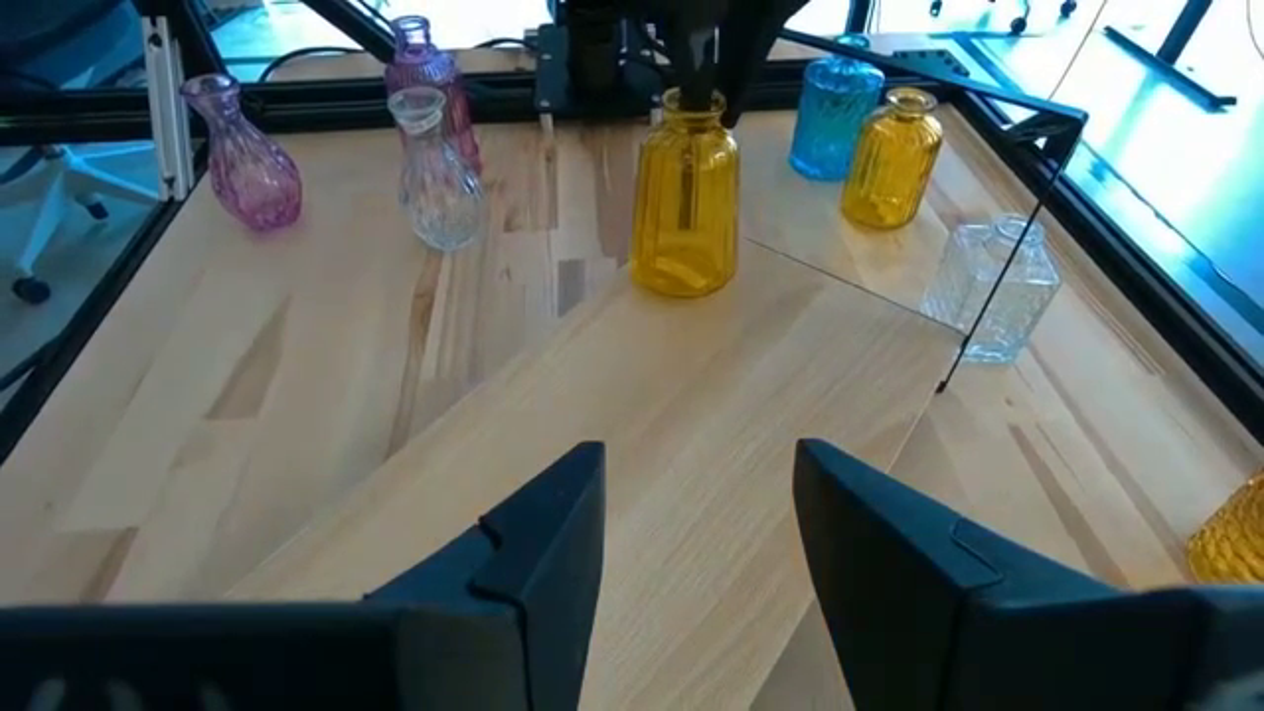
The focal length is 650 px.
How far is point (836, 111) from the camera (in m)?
0.530
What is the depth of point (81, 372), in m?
0.410
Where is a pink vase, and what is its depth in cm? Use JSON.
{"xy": [257, 184], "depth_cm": 48.5}
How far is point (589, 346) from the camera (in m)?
0.365
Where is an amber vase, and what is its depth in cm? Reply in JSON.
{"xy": [901, 135], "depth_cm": 46.6}
